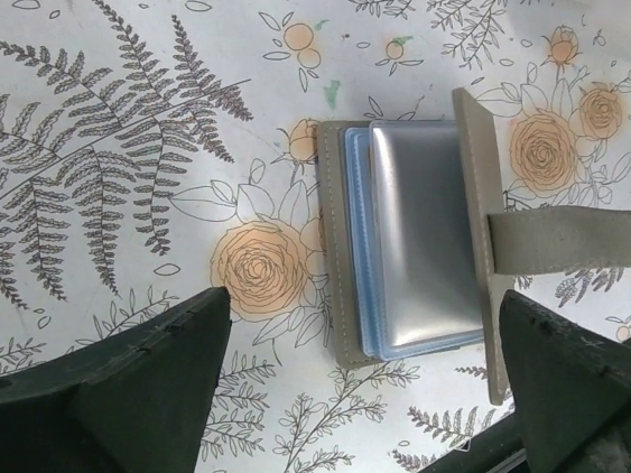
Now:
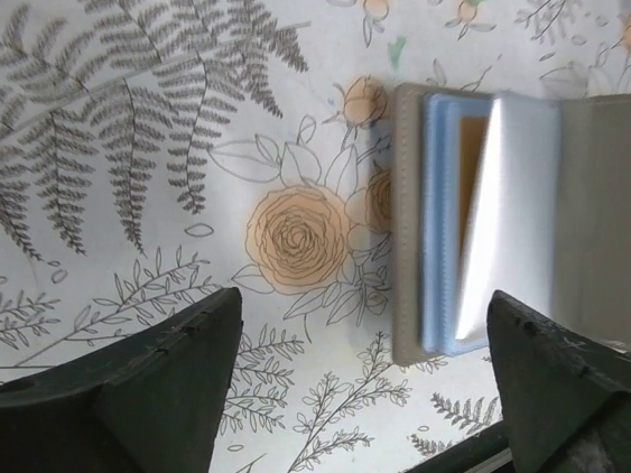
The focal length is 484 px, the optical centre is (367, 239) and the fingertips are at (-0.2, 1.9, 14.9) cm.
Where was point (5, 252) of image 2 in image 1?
out of view
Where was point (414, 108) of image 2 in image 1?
[335, 141]
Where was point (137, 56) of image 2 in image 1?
[101, 124]
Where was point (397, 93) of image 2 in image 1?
[321, 130]
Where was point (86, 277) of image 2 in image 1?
[68, 321]
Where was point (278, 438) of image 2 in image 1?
[259, 461]
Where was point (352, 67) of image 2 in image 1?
[293, 112]
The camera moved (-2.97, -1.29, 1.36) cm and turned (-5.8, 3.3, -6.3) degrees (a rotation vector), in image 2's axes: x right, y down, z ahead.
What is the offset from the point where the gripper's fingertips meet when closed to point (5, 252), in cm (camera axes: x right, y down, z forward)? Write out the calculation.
Same point in image 1: out of view, so can't triangulate
Depth ≈ 14.9 cm
Right of the camera ≈ -11.3 cm
Down from the camera ≈ 0.4 cm
From the fingertips = (right, down, depth) − fingertips = (-11.3, 0.4, 14.9) − (-0.2, 1.9, 14.9) = (-11.1, -1.5, 0.0) cm
Between the fingers? no
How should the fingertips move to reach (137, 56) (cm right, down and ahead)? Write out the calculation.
Same point in image 1: (101, 124)
Lens distortion: small
Corrected for the turn = (101, 124) rotated by (5.8, -3.3, 6.3) degrees = (72, 33)
Disparity in x = 72 − 137 = -65 px
Pixels from centre = 72 − 367 = -295 px
Depth = (focal length × move right − pixels from centre × move ahead) / disparity = (484 × (-2.97) − (-295) × 1.36) / (-65) = (-1437.48 − (-401.2)) / (-65) = -1036.28 / (-65) = 15.9 cm
Right of the camera = (x − centre x) × depth / focal length = (137 − 367) × 15.9 / 484 = -7.6 cm
Down from the camera = (y − centre y) × depth / focal length = (56 − 239) × 15.9 / 484 = -6.0 cm
From the fingertips = (right, down, depth) − fingertips = (-7.6, -6.0, 15.9) − (-0.2, 1.9, 14.9) = (-7.4, -7.9, 1.0) cm
Between the fingers? no
